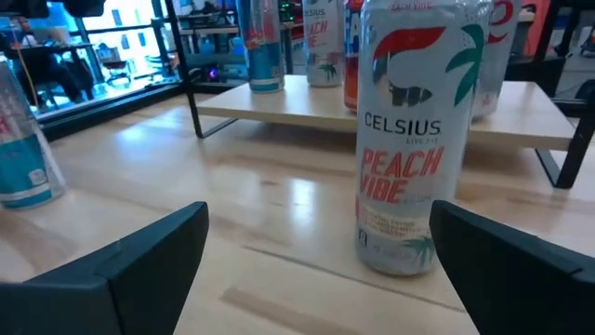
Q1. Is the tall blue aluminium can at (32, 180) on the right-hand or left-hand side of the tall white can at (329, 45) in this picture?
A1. left

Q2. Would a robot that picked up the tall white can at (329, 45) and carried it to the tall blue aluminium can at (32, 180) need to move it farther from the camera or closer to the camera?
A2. closer

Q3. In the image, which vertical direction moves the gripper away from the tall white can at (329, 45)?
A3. down

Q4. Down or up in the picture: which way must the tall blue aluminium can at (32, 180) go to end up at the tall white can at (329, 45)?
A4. up

